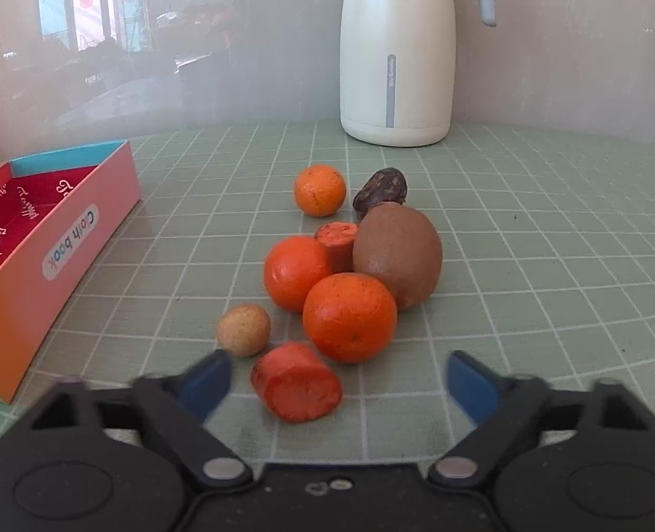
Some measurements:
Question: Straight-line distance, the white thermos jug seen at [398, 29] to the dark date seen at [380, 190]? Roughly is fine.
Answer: roughly 20 centimetres

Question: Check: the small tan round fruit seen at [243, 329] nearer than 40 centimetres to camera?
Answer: yes

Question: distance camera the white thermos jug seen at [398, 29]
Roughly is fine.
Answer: roughly 34 centimetres

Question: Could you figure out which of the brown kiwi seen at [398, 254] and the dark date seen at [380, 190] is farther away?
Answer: the dark date

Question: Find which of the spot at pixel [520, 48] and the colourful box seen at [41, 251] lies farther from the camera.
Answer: the spot at pixel [520, 48]

